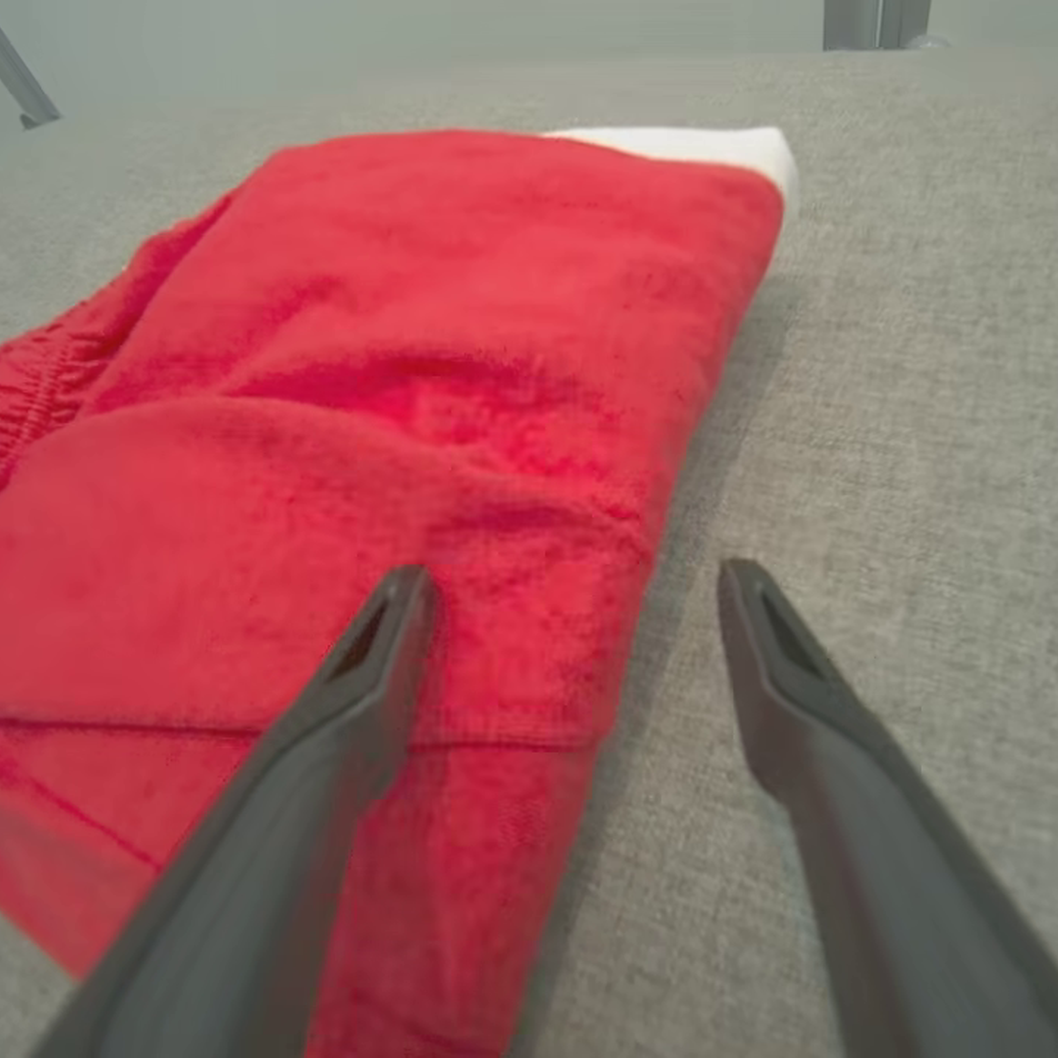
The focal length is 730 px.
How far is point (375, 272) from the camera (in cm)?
12.6
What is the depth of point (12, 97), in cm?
90.7
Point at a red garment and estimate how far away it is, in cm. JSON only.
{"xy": [378, 379], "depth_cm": 11.6}
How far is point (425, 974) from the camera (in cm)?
9.2
